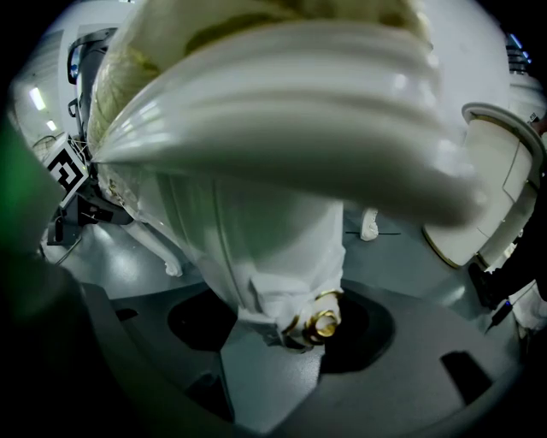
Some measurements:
**Question:** point (356,257) vs point (168,287), which is further away
(A) point (356,257)
(B) point (168,287)
**Answer:** A

**Question:** Which is further into the scene, point (185,279) or point (383,224)?
(A) point (185,279)
(B) point (383,224)
**Answer:** B

**Question:** I'm trying to tell which is farther from the camera, point (190,266) or point (381,228).
(A) point (381,228)
(B) point (190,266)
**Answer:** A

**Question:** How much distance separates the camera from point (350,239)?
(A) 1.14 meters
(B) 2.49 meters
(C) 0.52 meters
**Answer:** C

